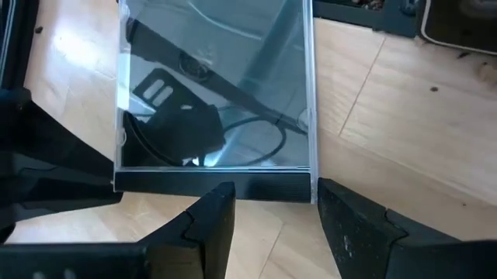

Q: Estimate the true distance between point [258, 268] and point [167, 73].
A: 12.0 centimetres.
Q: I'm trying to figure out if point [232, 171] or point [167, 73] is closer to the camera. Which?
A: Point [232, 171].
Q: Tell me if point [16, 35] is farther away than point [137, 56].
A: Yes.
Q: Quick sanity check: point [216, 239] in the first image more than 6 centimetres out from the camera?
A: Yes.
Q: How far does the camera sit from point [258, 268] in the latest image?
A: 12.4 centimetres.
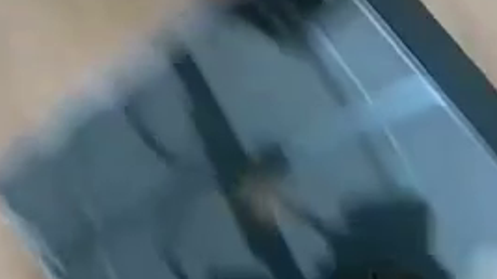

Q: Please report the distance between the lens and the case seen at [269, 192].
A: 19.4 centimetres.
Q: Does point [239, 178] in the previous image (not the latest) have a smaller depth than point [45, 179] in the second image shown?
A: Yes.
